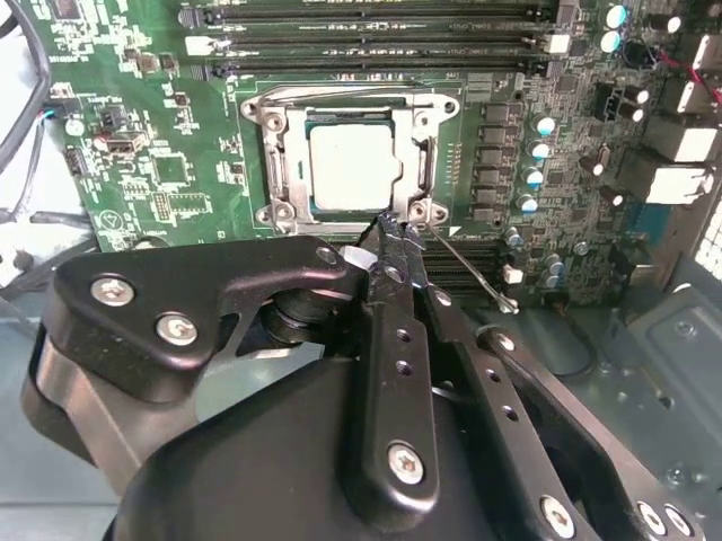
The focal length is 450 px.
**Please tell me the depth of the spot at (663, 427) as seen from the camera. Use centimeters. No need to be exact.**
Estimated at 19 cm.

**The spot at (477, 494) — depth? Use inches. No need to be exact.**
About 3 in.

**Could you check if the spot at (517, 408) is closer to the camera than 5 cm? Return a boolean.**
false

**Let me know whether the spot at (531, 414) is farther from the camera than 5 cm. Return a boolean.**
true

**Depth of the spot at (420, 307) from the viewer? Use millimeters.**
I'd say 120 mm.

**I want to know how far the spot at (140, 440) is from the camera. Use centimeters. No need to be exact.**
It's 6 cm away.

